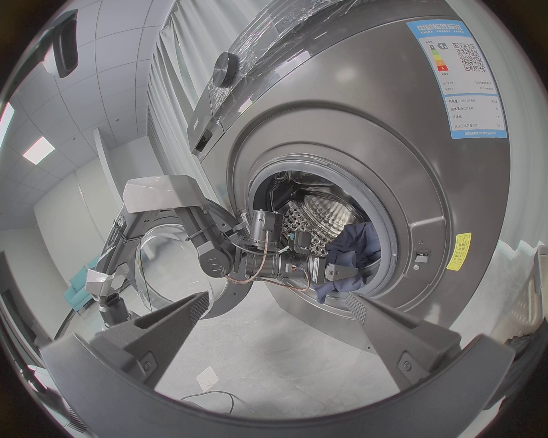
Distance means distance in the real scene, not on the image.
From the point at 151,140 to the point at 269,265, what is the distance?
15.267ft

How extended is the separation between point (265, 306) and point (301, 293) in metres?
0.410

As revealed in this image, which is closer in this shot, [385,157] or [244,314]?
[385,157]

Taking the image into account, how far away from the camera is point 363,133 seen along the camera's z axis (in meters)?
0.125

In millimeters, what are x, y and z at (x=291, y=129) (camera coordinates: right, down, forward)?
(22, -119, 180)

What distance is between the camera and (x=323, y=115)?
0.462 feet

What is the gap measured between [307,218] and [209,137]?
46.2 centimetres

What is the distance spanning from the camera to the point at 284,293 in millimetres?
490

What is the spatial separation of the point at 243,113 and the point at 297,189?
1.445 ft

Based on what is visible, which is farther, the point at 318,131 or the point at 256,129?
the point at 256,129

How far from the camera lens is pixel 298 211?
24.74 inches

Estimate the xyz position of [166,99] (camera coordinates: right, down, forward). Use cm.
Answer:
(-120.0, -132.2, 113.4)

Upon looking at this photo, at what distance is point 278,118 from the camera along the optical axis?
0.180m

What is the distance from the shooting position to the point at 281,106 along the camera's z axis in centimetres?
16.0

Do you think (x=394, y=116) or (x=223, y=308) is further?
(x=223, y=308)

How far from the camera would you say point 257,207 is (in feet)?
1.160

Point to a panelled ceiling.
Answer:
[103, 74]

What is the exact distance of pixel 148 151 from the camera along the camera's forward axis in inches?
120.86
